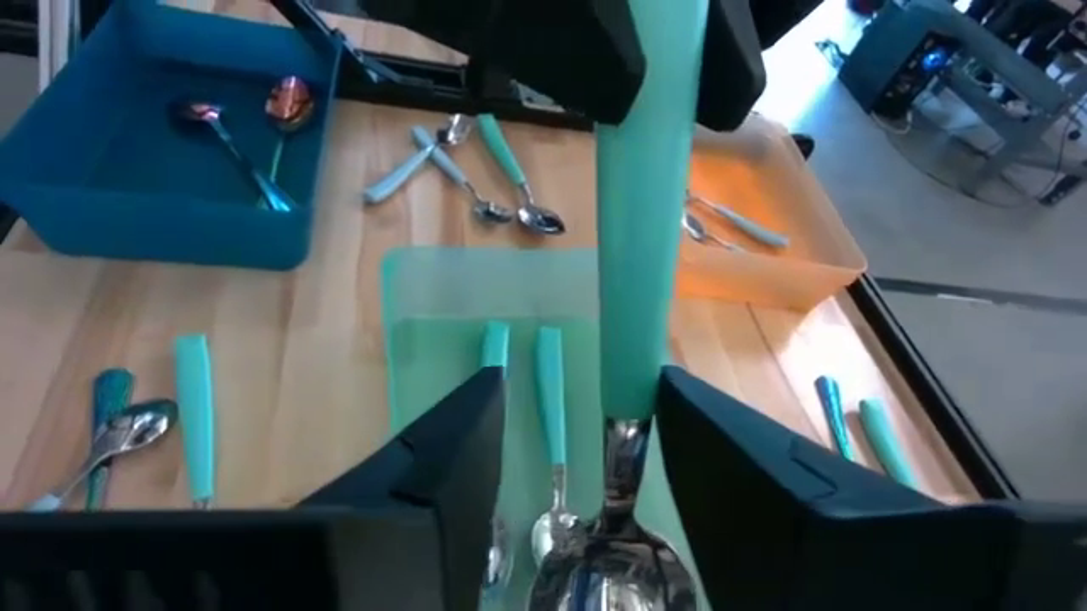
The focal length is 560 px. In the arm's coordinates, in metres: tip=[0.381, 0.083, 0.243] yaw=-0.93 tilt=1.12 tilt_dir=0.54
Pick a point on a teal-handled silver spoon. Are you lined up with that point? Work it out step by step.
Teal-handled silver spoon: at (632, 255)
Where the gripper would land if lowered straight down: (595, 398)
Gap right in the picture ≈ -0.001 m
Gap up in the picture ≈ 0.008 m
Picture right, in the arm's axes = (cos(yaw), sin(yaw)) = (cos(-0.93), sin(-0.93)) = (0.598, -0.802)
Picture up, in the arm's axes = (-sin(yaw), cos(yaw)) = (0.802, 0.598)
Move = gap right × picture right + gap up × picture up = -0.001 × (0.598, -0.802) + 0.008 × (0.802, 0.598) = (0.006, 0.006) m
New position = tip + move = (0.381, 0.083) + (0.006, 0.006) = (0.387, 0.089) m
Length of the move = √(0.006² + 0.006²) = 0.008 m
Lined up (within 0.02 m)? 0.008 < 0.02, so yes
